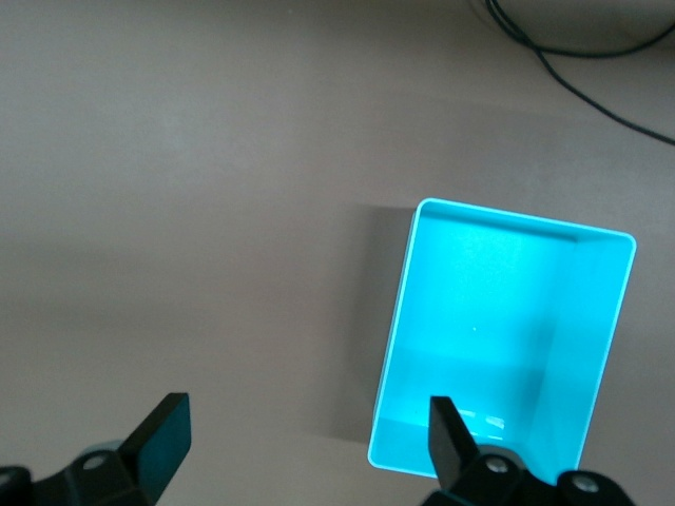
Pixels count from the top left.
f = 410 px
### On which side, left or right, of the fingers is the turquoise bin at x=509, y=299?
Easy: right.

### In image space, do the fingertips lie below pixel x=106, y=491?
No.

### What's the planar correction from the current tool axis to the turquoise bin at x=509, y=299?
Move the gripper 23.8cm to the right and 4.3cm down.

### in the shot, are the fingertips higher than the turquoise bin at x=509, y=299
No.

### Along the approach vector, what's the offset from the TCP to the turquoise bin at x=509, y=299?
36.8cm in the pointing direction.

